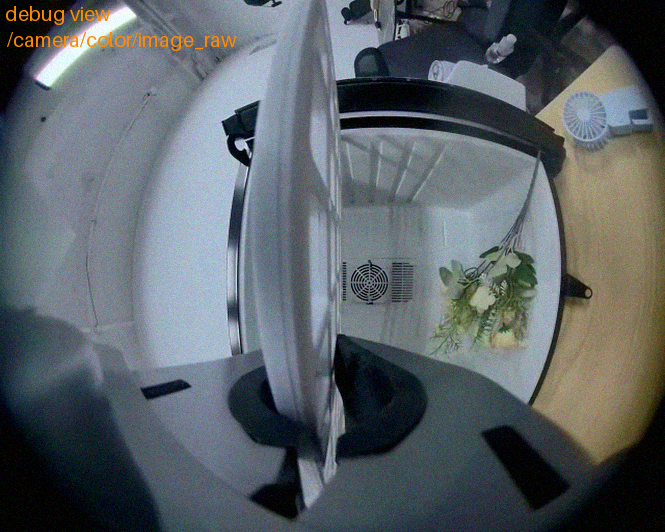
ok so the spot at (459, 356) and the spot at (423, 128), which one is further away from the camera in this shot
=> The spot at (459, 356).
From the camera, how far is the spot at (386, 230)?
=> 33.4 cm.
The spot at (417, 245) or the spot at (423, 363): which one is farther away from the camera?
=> The spot at (417, 245).
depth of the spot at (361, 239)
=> 33.9 cm.
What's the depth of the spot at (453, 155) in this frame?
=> 15.6 cm.
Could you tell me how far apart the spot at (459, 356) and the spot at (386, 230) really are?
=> 28.9 cm.
